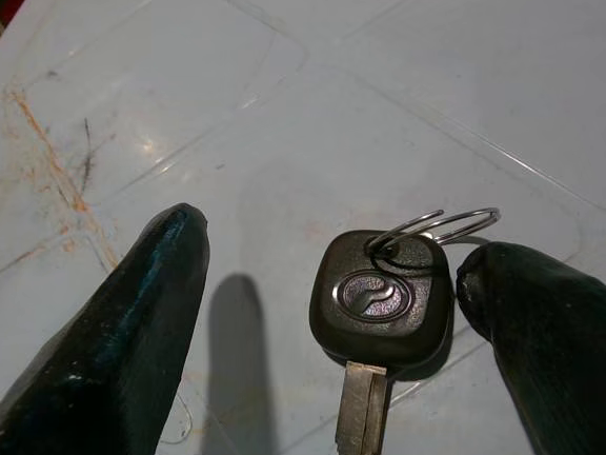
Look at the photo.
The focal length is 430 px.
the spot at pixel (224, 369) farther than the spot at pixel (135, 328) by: 4.6 centimetres.
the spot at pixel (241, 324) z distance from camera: 11.5 centimetres.
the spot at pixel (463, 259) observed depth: 10.4 centimetres.
